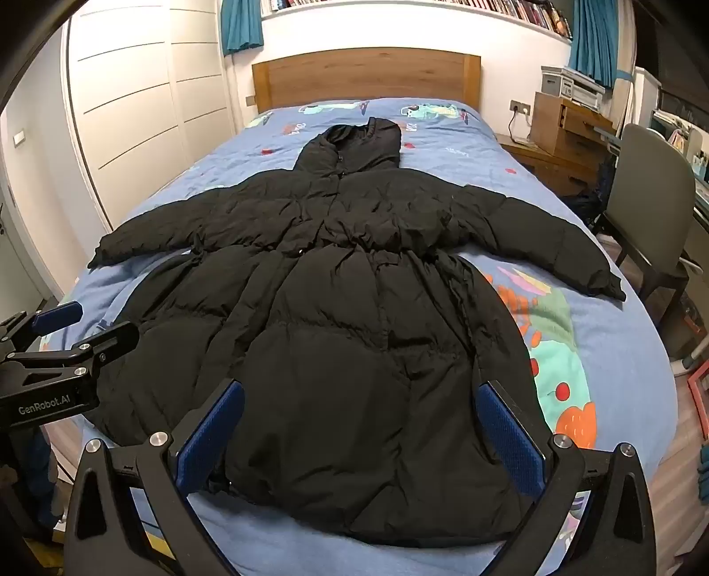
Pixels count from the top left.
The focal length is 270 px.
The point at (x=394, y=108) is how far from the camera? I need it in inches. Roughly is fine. 47 inches
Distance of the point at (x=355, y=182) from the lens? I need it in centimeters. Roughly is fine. 53 centimeters
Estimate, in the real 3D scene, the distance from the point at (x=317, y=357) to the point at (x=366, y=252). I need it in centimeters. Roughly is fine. 18 centimeters
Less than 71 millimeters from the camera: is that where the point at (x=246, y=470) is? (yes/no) no
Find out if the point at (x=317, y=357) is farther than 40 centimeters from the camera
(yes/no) no
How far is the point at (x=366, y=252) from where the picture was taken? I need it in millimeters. 369 millimeters
